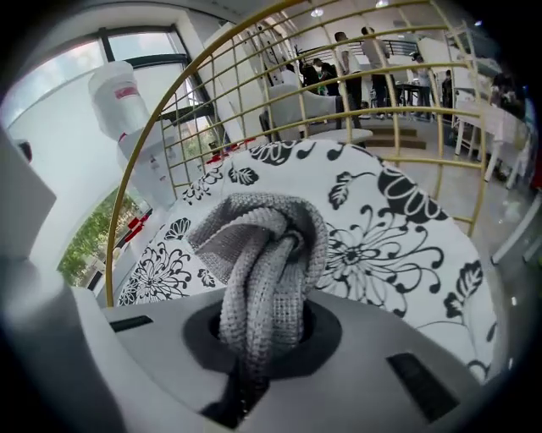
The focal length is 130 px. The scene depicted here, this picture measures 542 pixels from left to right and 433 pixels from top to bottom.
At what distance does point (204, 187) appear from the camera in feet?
0.522

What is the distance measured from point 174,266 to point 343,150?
23.8 centimetres

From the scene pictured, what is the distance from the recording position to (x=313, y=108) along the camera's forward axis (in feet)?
2.028

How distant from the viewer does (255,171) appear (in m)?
0.126

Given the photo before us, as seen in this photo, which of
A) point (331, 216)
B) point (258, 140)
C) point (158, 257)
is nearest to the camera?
point (331, 216)

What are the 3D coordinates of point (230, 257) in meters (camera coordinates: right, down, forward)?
(-0.024, 0.025, 0.079)

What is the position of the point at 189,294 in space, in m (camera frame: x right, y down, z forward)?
(-0.094, 0.090, 0.126)

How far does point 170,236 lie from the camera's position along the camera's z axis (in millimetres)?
181

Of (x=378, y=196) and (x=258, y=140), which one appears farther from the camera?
(x=258, y=140)

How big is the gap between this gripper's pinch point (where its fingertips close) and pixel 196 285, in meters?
0.085

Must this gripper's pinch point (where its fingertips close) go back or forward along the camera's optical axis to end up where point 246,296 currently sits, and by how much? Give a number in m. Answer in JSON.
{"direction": "back", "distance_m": 0.043}

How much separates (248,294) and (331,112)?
937 millimetres

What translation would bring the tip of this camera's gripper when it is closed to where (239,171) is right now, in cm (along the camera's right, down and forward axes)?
(-2.5, -10.6, 2.8)

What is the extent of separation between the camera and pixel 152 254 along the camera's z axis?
17.0 cm

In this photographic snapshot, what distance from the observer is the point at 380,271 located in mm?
64

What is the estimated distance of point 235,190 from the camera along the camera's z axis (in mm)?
148

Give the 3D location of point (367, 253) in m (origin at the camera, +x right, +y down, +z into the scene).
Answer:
(0.068, 0.023, 0.074)

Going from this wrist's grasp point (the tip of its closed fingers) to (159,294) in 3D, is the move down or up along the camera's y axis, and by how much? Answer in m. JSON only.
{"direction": "down", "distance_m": 0.051}

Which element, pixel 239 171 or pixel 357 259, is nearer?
pixel 357 259

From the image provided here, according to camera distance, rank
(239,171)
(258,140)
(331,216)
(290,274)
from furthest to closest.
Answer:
(258,140)
(239,171)
(331,216)
(290,274)

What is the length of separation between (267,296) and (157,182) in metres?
0.729

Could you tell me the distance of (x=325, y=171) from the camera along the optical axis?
96 mm

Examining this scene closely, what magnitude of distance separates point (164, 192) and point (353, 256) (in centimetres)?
75.4

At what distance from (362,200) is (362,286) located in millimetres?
62

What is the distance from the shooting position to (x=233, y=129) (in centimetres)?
135.8

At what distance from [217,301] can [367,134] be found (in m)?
0.749

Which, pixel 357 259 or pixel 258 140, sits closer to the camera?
pixel 357 259
